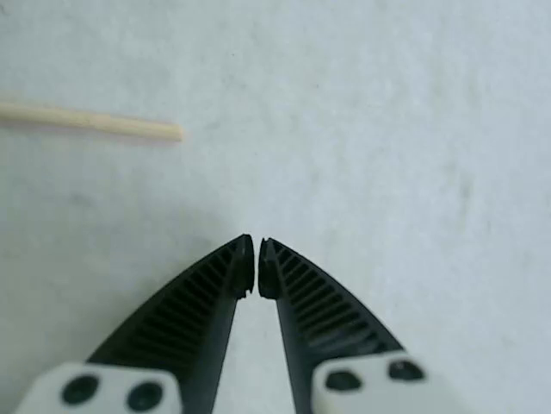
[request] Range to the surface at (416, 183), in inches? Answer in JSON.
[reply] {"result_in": 9}
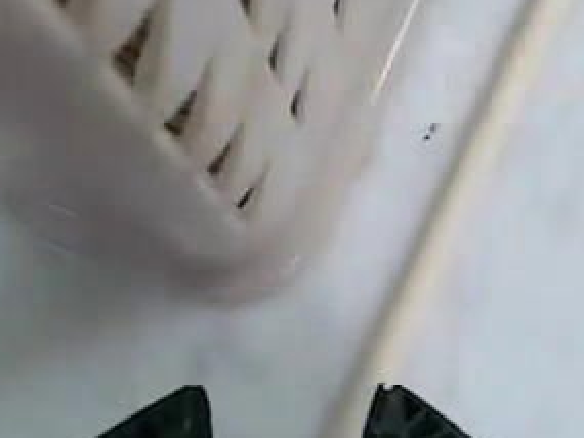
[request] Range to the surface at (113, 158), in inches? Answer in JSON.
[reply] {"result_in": 4}
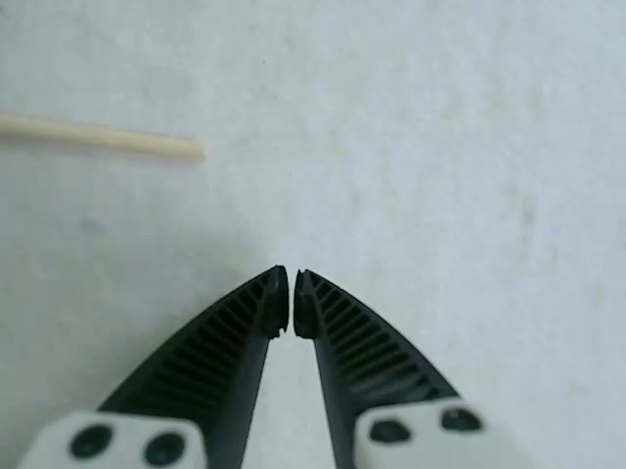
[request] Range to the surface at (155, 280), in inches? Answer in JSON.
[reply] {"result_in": 6}
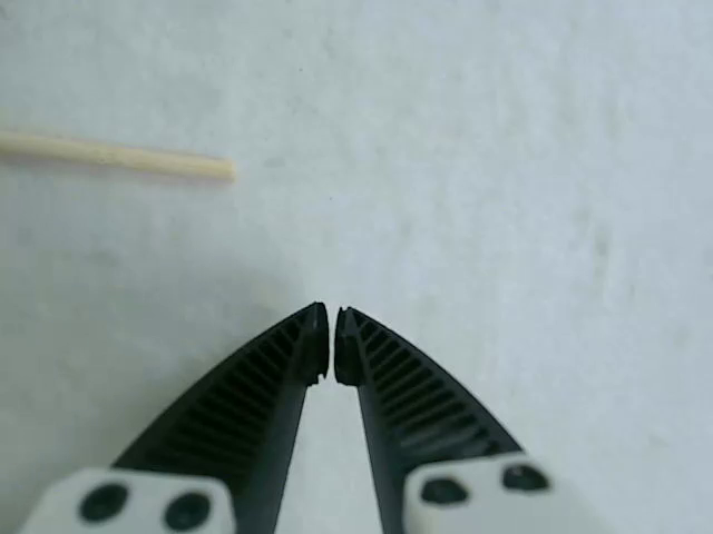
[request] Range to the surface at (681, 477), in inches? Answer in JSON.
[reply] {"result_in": 10}
